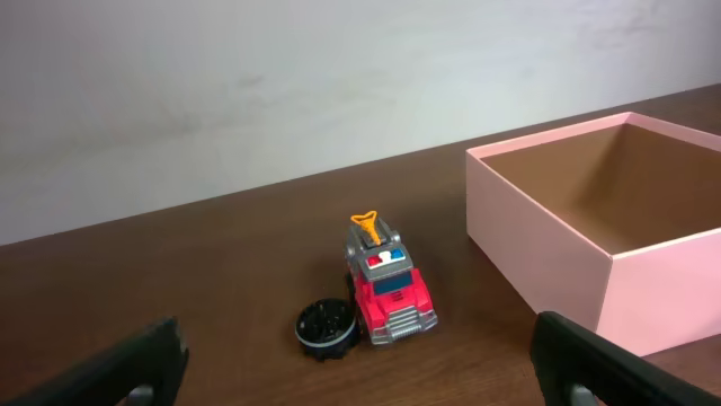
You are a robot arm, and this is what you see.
distance from camera to the black disc at pixel (327, 327), in cm? Roughly is fine.
Answer:
30
the depth at the pale wall at pixel (338, 79), in cm? Roughly is fine.
Answer:
57
I need the actual distance from the pale wall at pixel (338, 79) to the black disc at pixel (327, 327), not the on-screen one. (in cm) Roughly is fine.
Answer:
40
Give me the range from the camera to the red toy truck at pixel (385, 288). (in cm) Roughly is fine.
Answer:
29
point (326, 173) vs point (685, 307), which is further away
Answer:
point (326, 173)
quick q: point (20, 38) farther from cam than point (274, 363)? Write 1 for yes and 0 for no.
Answer:
1
Tell me how far it is between point (274, 363) and the red toy truck at pixel (385, 288). (in cm) Roughly is fine.
Answer:
11
distance from point (282, 378) to point (20, 38), in cm? Roughly is fine.
Answer:
55
